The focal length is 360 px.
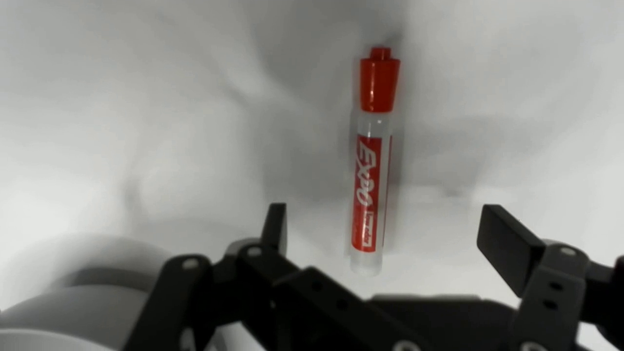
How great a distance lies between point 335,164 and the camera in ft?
0.643

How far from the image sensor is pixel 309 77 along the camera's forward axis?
0.583 feet

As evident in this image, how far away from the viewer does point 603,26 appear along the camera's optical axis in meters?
0.159

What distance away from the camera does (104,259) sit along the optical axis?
0.774 feet

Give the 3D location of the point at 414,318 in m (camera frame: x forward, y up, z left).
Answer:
(0.088, -0.035, -0.025)

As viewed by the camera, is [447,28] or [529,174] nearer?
[447,28]

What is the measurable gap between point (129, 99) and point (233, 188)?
0.235ft

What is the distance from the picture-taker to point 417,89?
6.95 inches

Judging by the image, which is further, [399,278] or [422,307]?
[399,278]

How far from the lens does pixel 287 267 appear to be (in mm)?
105

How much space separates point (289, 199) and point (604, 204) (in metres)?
0.171

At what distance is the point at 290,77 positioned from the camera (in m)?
0.178

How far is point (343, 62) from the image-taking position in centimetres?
17.4

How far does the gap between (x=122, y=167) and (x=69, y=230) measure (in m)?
0.063

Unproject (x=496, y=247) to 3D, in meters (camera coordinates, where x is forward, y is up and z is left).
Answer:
(0.144, -0.029, -0.073)

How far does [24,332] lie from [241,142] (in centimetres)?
13.6

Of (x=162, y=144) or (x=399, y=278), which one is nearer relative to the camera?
(x=162, y=144)
